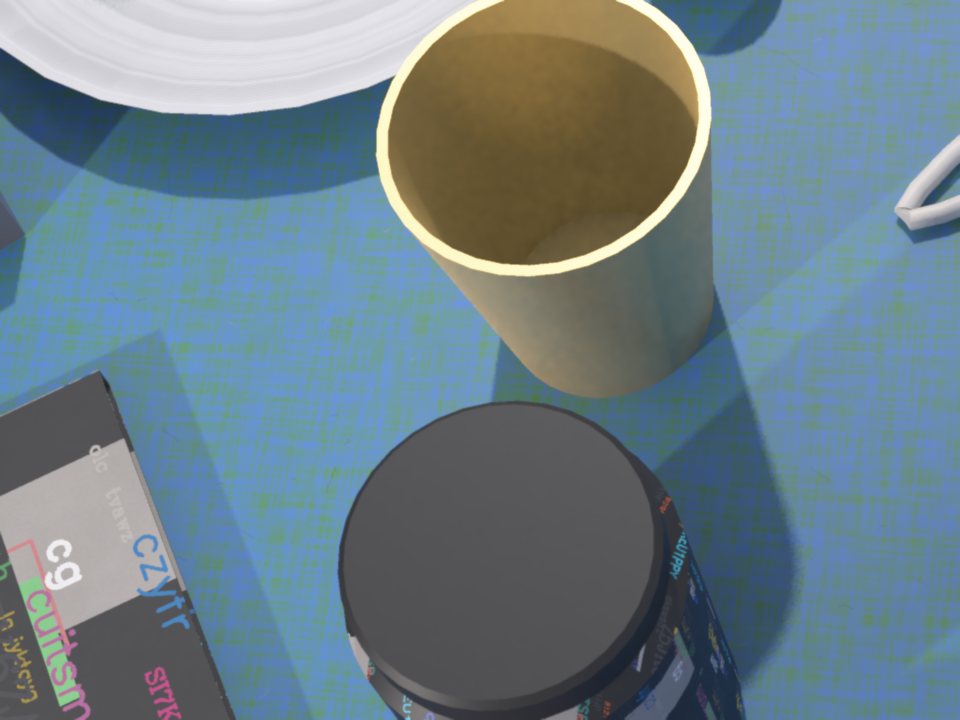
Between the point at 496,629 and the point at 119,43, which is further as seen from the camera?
the point at 119,43

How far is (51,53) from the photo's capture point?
875 millimetres

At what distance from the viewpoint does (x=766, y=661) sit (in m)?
0.754

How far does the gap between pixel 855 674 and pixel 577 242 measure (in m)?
0.162

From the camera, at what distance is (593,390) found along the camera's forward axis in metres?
0.795

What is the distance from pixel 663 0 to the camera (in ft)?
2.817

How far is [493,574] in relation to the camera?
0.644 m

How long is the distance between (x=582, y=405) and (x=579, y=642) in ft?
0.584

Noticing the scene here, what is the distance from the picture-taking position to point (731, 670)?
28.60 inches

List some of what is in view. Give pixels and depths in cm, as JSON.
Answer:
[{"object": "cup", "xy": [562, 180], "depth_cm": 80.9}]

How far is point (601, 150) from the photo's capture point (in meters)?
0.798

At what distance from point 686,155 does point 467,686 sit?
201 millimetres

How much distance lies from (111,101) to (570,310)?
8.07 inches

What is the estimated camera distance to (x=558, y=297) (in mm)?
719

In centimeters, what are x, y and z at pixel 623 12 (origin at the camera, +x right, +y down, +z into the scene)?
(3.9, -9.5, 73.8)

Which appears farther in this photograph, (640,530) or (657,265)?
(657,265)

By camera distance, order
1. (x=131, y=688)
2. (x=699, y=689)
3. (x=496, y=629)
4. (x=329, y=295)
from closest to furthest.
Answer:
1. (x=496, y=629)
2. (x=699, y=689)
3. (x=131, y=688)
4. (x=329, y=295)

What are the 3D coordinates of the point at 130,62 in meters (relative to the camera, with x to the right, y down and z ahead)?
(-0.113, -0.097, 0.872)
